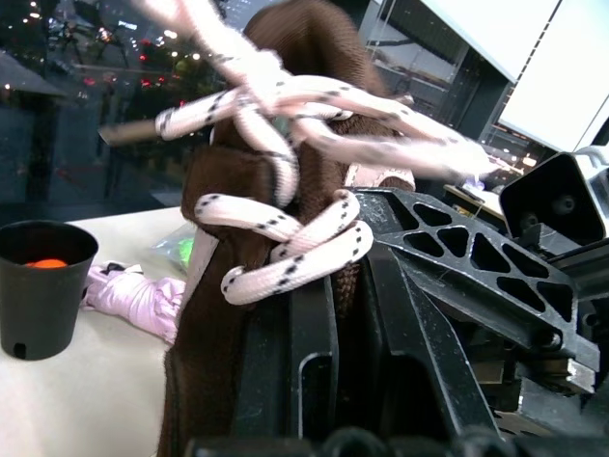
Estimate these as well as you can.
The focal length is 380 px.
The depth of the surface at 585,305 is 11.2 centimeters.
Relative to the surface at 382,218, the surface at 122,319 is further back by 34.7 centimeters.
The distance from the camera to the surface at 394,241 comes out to 8.6 centimeters.
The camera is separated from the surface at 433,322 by 6.5 centimeters.
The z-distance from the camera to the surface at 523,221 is 16.1 centimeters.
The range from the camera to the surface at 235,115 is 7.9 centimeters.
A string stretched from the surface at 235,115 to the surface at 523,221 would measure 13.7 centimeters.
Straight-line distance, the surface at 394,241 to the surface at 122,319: 43.6 centimeters.
